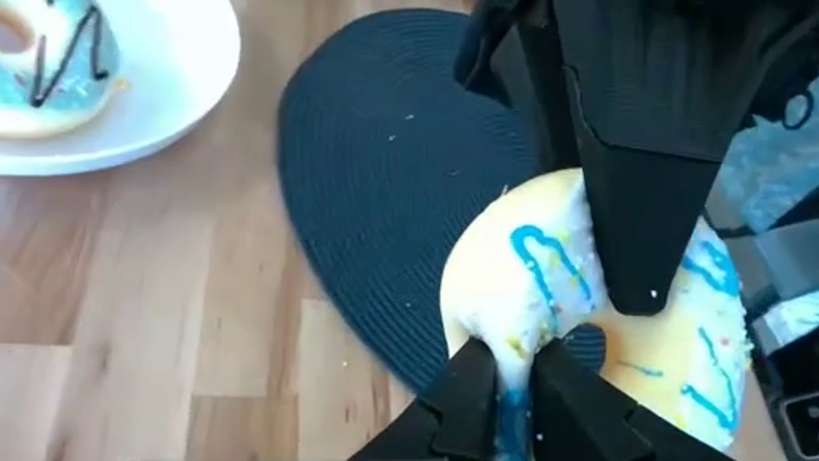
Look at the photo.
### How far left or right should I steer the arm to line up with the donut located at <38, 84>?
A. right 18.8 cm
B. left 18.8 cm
B

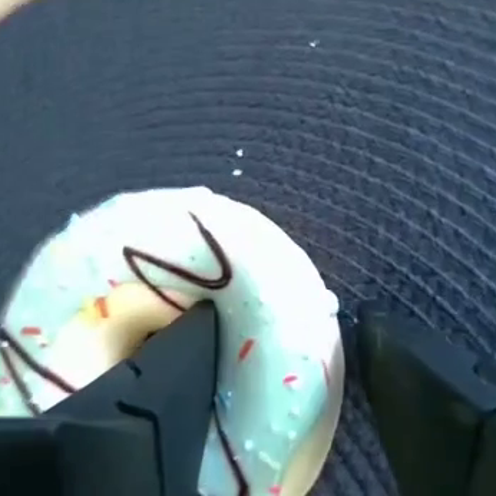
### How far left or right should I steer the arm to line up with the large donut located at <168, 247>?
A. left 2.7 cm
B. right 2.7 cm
A

